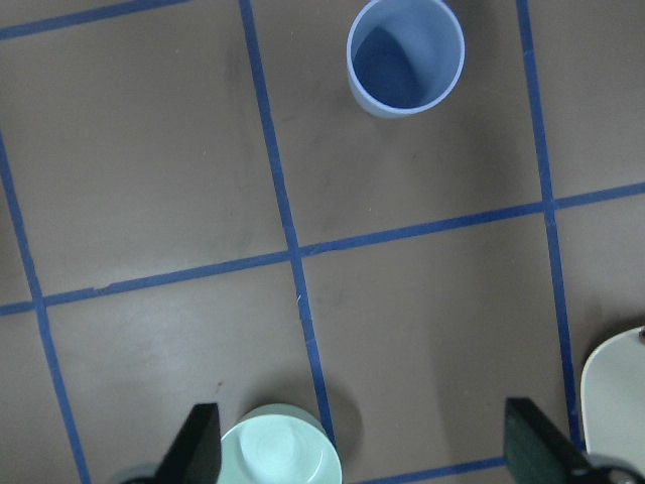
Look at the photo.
Let me know the depth of point (x=378, y=148).
Answer:
roughly 417 mm
Need depth of point (x=23, y=326) from the camera.
Answer:
roughly 437 mm
Is the separation between point (x=220, y=197) and the camera under 300 mm? (Y/N)
Answer:
N
